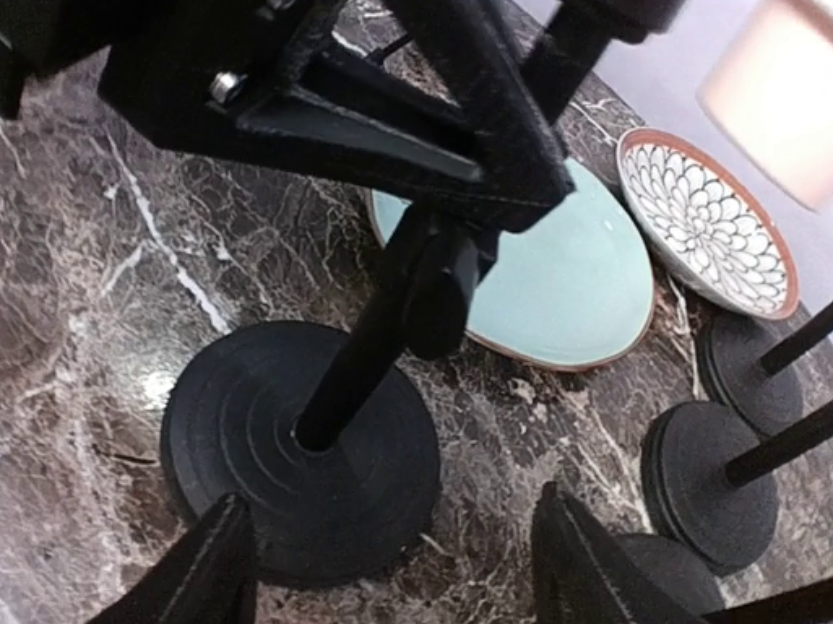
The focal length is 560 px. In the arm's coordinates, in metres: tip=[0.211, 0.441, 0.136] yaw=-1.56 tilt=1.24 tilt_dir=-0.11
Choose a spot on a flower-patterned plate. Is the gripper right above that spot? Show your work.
Flower-patterned plate: at (718, 241)
Where the gripper would land: (292, 592)
Gap right in the picture ≈ 0.337 m
Gap up in the picture ≈ 0.270 m
Picture right, in the arm's axes = (cos(yaw), sin(yaw)) = (cos(-1.56), sin(-1.56)) = (0.011, -1.000)
Picture up, in the arm's axes = (-sin(yaw), cos(yaw)) = (1.000, 0.011)
Move = gap right * picture right + gap up * picture up = 0.337 * (0.011, -1.000) + 0.270 * (1.000, 0.011) = (0.274, -0.334) m
New position = tip + move = (0.211, 0.441) + (0.274, -0.334) = (0.485, 0.107) m
Length of the move = sqrt(0.274^2 + (-0.334)^2) = 0.432 m
Lined up (within 0.02 m)? 0.432 >= 0.02, so no
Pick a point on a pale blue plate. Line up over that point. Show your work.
Pale blue plate: at (565, 301)
Where the gripper would land: (292, 592)
Gap right in the picture ≈ 0.144 m
Gap up in the picture ≈ 0.164 m
Picture right, in the arm's axes = (cos(yaw), sin(yaw)) = (cos(-1.56), sin(-1.56)) = (0.011, -1.000)
Picture up, in the arm's axes = (-sin(yaw), cos(yaw)) = (1.000, 0.011)
Move = gap right * picture right + gap up * picture up = 0.144 * (0.011, -1.000) + 0.164 * (1.000, 0.011) = (0.166, -0.142) m
New position = tip + move = (0.211, 0.441) + (0.166, -0.142) = (0.377, 0.299) m
Length of the move = sqrt(0.166^2 + (-0.142)^2) = 0.218 m
Already lined up (within 0.02 m)? 0.218 >= 0.02, so no
